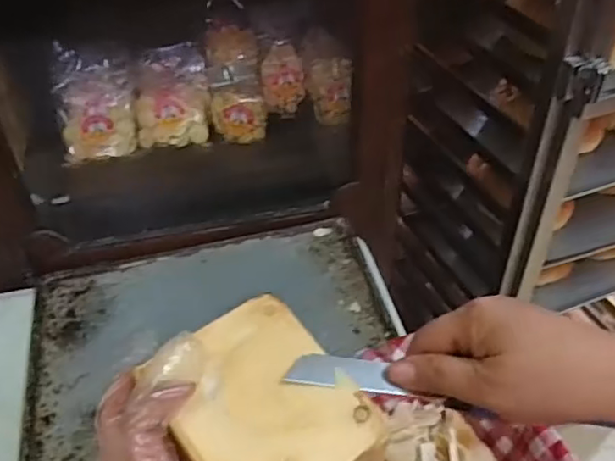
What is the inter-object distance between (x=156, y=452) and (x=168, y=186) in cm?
81.1

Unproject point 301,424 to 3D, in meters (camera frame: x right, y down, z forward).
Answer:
(-0.003, 0.103, 0.325)

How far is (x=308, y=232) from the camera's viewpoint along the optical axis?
0.90 m

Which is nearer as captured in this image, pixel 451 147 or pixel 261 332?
pixel 261 332

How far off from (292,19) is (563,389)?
2.588ft

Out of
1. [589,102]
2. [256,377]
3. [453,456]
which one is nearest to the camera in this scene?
[256,377]

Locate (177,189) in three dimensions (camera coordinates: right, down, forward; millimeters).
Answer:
(-231, -73, 1080)

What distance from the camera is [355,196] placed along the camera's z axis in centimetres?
88.1

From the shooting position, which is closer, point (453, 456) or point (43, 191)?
point (453, 456)

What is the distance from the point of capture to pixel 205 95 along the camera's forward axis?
3.059ft

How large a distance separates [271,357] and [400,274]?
978 millimetres

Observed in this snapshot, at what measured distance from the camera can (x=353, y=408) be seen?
0.33 metres

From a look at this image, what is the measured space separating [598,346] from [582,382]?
0.02 meters

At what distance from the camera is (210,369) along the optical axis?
343 mm

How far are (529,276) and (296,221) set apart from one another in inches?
13.79

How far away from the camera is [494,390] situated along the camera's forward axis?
31.0 centimetres

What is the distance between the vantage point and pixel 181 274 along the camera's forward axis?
33.72 inches

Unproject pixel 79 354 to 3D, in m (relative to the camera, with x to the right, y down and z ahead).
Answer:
(-0.285, 0.155, 0.759)

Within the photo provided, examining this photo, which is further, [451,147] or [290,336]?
[451,147]

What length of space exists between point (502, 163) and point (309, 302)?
355 mm

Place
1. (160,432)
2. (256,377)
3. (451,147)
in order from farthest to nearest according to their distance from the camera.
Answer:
(451,147)
(256,377)
(160,432)

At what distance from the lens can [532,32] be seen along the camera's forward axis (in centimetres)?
77.0

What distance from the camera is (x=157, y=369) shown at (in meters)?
0.31
